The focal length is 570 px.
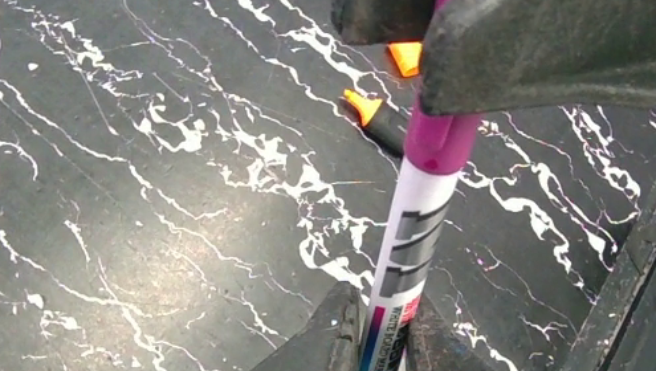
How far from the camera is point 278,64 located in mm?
437

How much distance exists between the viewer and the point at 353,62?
0.46m

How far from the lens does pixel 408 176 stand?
3.79 inches

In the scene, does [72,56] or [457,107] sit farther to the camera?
[72,56]

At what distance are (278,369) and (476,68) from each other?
54mm

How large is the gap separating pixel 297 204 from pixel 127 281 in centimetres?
11.8

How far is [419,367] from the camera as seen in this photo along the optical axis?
0.09m

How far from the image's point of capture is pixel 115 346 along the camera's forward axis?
336mm

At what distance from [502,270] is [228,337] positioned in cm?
21.4

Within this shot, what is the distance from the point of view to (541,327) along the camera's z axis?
0.43 meters

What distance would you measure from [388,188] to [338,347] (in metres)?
0.34

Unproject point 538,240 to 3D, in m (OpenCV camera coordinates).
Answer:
(0.174, 0.045, 0.455)

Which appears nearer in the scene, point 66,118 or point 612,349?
point 66,118

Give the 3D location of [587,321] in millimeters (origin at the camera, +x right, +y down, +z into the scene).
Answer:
(214, 111, 444)

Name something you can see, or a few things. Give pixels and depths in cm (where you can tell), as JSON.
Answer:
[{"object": "orange cap", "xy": [406, 56]}, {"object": "white pen", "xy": [407, 251], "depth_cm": 10.6}]

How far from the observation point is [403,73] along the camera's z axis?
18.40 inches

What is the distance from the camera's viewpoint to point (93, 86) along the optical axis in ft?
1.27

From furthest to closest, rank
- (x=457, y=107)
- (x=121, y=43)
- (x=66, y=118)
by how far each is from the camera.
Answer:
(x=121, y=43) > (x=66, y=118) > (x=457, y=107)
